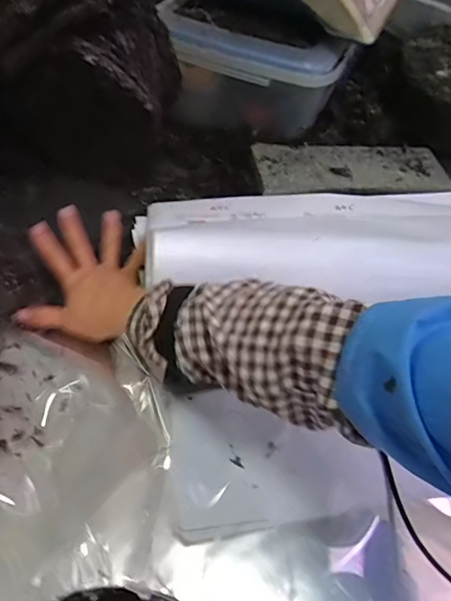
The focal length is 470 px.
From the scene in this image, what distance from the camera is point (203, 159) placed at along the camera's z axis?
0.718m

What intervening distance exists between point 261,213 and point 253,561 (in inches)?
15.87

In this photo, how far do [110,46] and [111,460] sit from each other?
1.568ft

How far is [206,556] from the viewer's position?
0.414 meters

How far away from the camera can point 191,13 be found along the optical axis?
2.343 feet

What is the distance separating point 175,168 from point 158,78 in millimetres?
125

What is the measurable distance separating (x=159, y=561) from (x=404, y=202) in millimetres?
544

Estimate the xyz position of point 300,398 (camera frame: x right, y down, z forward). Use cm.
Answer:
(5.4, 7.2, 34.7)

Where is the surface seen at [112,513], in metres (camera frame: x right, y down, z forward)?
(-0.103, 0.193, 0.424)

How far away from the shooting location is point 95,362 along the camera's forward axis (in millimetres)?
491

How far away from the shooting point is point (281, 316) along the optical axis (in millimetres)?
349

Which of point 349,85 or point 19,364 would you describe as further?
point 349,85

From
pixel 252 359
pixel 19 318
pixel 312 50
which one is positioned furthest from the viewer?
pixel 312 50

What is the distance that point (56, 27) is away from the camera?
0.482m

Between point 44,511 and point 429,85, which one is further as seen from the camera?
point 429,85

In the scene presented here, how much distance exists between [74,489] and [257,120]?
0.581m

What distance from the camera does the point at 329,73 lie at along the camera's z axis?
67.0cm

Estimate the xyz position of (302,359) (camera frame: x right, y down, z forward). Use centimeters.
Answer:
(5.2, 4.1, 32.5)

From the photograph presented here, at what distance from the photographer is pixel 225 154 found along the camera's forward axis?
728 mm

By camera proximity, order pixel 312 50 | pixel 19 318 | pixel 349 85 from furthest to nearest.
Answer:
1. pixel 349 85
2. pixel 312 50
3. pixel 19 318

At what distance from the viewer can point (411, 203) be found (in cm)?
66.9

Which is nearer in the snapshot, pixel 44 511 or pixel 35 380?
pixel 44 511

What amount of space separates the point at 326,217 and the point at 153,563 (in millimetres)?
448
